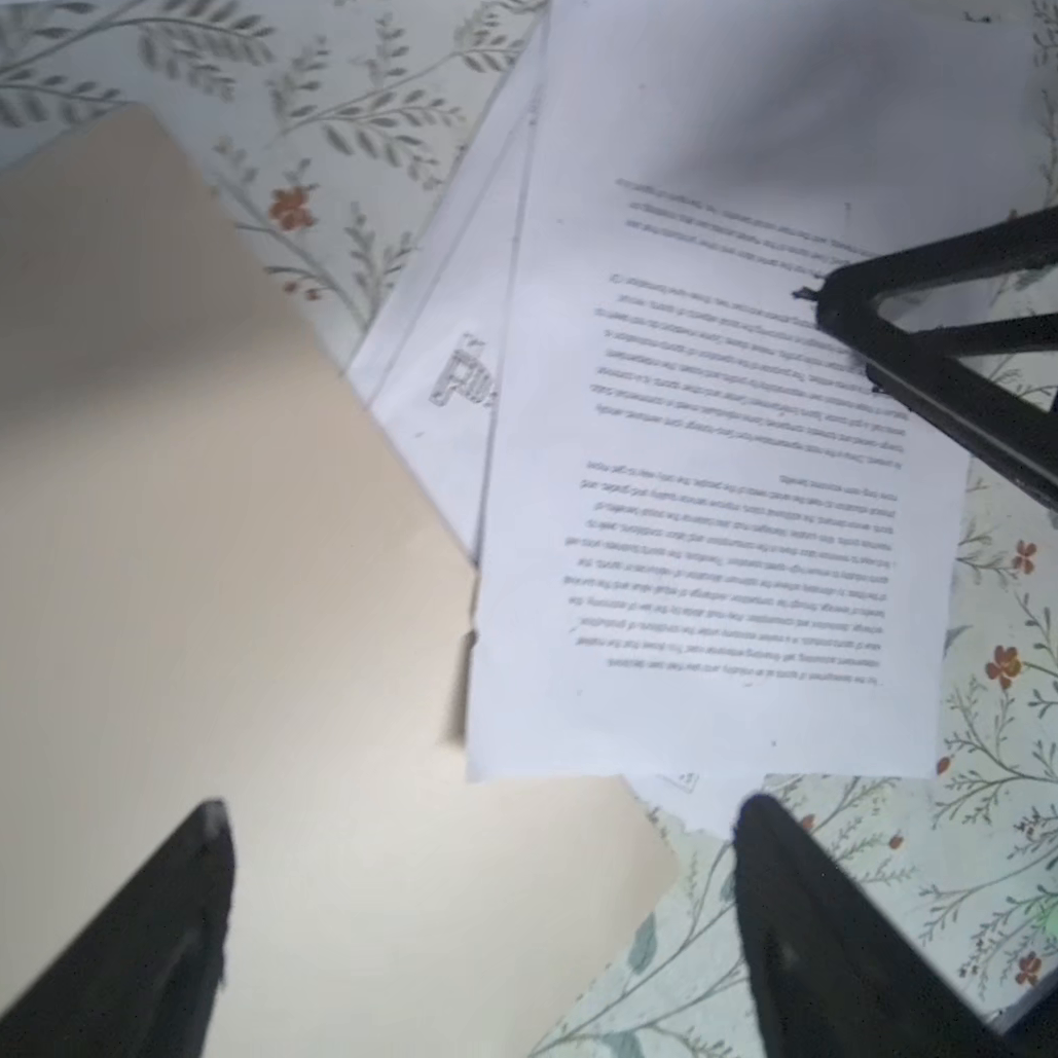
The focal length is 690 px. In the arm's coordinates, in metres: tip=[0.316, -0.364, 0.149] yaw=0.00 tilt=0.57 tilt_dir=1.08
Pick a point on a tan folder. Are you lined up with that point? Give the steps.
Tan folder: at (5, 562)
Going straight down, the gripper lands at: (355, 626)
Gap right in the image: about -0.096 m
Gap up in the image: about 0.022 m
Image right, in the arm's axes = (cos(yaw), sin(yaw)) = (cos(0.00), sin(0.00)) = (1.000, 0.000)
Image up, in the arm's axes = (-sin(yaw), cos(yaw)) = (0.000, 1.000)
Move = gap right * image right + gap up * image up = -0.096 * (1.000, 0.000) + 0.022 * (0.000, 1.000) = (-0.096, 0.022) m
Target = tip + move = (0.316, -0.364) + (-0.096, 0.022) = (0.220, -0.342) m
Distance to move = sqrt((-0.096)^2 + 0.022^2) = 0.098 m
Lined up (within 0.02 m)? 0.098 >= 0.02, so no
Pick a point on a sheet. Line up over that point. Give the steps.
Sheet: at (725, 503)
Going straight down, the gripper lands at: (355, 626)
Gap right in the image: about 0.139 m
Gap up in the image: about 0.034 m
Image right, in the arm's axes = (cos(yaw), sin(yaw)) = (cos(0.00), sin(0.00)) = (1.000, 0.000)
Image up, in the arm's axes = (-sin(yaw), cos(yaw)) = (0.000, 1.000)
Move = gap right * image right + gap up * image up = 0.139 * (1.000, 0.000) + 0.034 * (0.000, 1.000) = (0.139, 0.034) m
Target = tip + move = (0.316, -0.364) + (0.139, 0.034) = (0.455, -0.330) m
Distance to move = sqrt(0.139^2 + 0.034^2) = 0.143 m
Lined up before moving (within 0.02 m)? 0.143 >= 0.02, so no
